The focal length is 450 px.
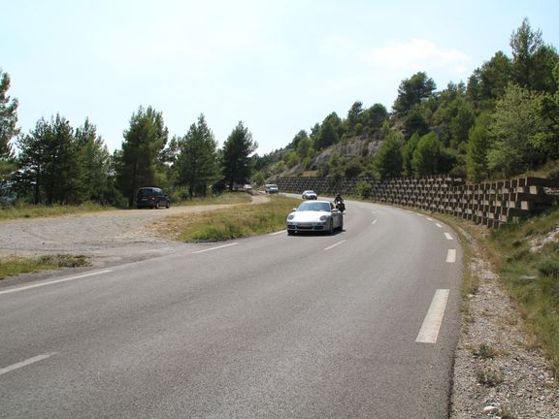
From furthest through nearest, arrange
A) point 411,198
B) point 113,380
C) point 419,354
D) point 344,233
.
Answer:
1. point 411,198
2. point 344,233
3. point 419,354
4. point 113,380

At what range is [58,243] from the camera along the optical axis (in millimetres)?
14499

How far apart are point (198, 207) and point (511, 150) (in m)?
27.0

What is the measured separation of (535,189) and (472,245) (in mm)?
2784

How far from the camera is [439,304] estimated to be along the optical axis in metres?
7.01

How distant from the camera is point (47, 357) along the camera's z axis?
4.47 meters

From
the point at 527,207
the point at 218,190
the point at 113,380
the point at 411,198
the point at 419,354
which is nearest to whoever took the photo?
the point at 113,380

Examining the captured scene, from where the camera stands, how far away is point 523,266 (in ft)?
32.3

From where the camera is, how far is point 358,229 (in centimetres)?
2234

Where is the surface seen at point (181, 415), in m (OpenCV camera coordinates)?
(-0.72, 1.52, 3.34)

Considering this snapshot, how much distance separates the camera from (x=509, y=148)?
37338 mm

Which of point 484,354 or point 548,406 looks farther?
point 484,354

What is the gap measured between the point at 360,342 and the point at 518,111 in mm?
39959

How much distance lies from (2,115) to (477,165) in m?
44.8

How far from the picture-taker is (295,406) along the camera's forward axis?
348 centimetres

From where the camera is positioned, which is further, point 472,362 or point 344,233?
point 344,233

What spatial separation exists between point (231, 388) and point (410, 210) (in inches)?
1602

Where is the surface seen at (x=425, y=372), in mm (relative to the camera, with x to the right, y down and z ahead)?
(1360, 1522, 4207)

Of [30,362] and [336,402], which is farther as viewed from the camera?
[30,362]

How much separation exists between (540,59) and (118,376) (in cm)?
5824

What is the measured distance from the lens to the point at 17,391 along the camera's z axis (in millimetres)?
3678

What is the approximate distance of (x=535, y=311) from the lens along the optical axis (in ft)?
21.2

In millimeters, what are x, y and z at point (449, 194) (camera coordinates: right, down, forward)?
(12109, -1070, 32116)
